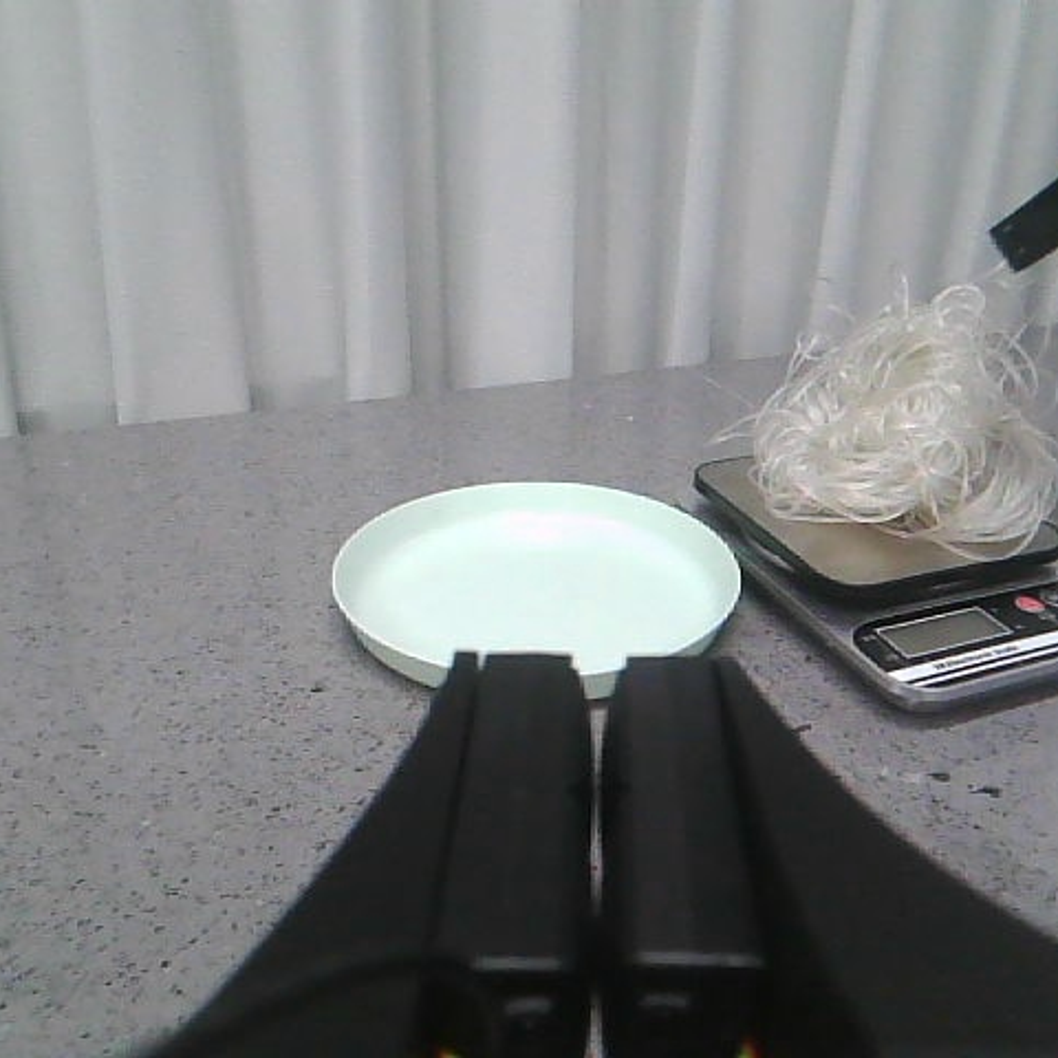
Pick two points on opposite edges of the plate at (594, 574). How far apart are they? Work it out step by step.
Physical size ≈ 18.0 cm
Opposite edges: (333, 570), (735, 602)
Size in pixels = √((735 − 333)² + (602 − 570)²) = 403 px
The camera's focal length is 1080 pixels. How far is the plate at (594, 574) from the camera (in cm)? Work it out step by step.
Distance = focal length × physical size ÷ size in pixels = 1080 × 18.0 ÷ 403 = 48.2 cm
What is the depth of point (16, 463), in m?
0.64
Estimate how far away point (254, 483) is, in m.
0.62
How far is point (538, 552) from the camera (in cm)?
54.1
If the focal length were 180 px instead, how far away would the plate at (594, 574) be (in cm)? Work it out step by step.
Distance = focal length × physical size ÷ size in pixels = 180 × 18.0 ÷ 403 = 8.0 cm
